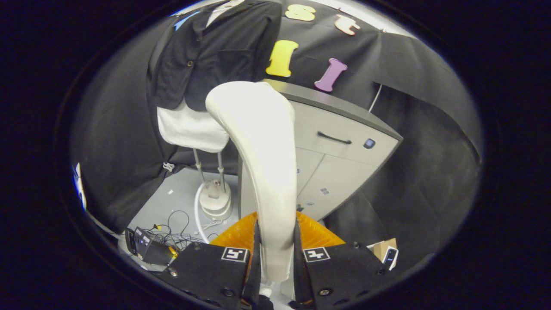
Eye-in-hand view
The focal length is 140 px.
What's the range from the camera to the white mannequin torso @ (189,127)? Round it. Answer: 40 centimeters
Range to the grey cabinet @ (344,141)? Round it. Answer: 39 centimeters
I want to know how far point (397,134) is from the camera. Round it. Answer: 35 centimeters
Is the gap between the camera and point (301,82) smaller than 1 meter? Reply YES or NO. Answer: YES
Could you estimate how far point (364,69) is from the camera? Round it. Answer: 65 centimeters
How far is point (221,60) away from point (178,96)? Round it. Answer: 19 centimeters
